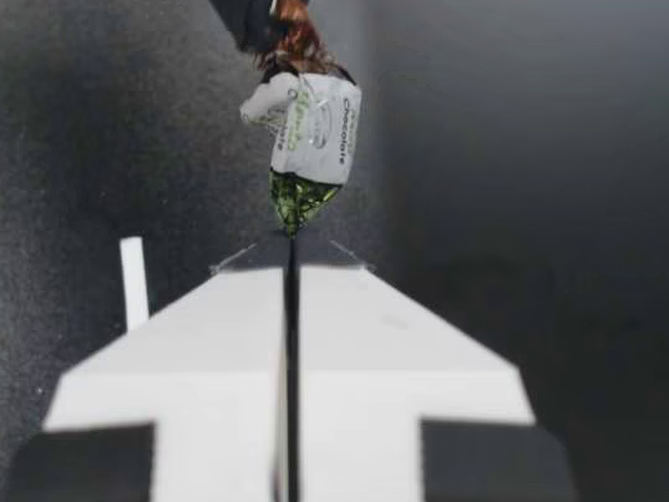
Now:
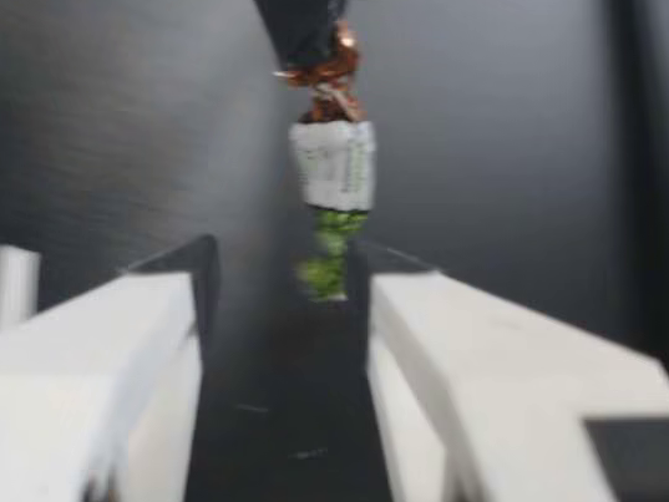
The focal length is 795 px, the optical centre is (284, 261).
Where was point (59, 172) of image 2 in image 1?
[159, 151]
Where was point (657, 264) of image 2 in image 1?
out of view
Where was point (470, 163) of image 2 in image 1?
[604, 63]
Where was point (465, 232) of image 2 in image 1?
[606, 142]
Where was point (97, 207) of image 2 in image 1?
[202, 180]
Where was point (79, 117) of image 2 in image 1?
[171, 91]
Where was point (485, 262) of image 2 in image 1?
[633, 172]
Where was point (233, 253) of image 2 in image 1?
[348, 206]
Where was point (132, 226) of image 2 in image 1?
[240, 194]
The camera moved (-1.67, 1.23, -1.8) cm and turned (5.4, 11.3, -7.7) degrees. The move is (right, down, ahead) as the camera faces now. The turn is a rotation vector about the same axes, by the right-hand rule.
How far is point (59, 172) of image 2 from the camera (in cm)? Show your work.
Match in image 1: (159, 151)
Lens distortion: small
Without the rotation = (159, 151) rotated by (-5.4, -11.3, 7.7) degrees = (5, 196)
Parallax in x = 5 - 59 = -54 px
Pixels from centre = 5 - 284 = -279 px
Depth = (focal length · move right - pixels from centre · move ahead) / parallax = (795 · (-1.67) - (-279) · (-1.8)) / (-54) = (-1327.65 - 502.2) / (-54) = -1829.85 / (-54) = 33.9 cm
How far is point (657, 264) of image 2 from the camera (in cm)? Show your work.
Match in image 1: out of view, so can't triangulate
Depth ≈ 50.8 cm
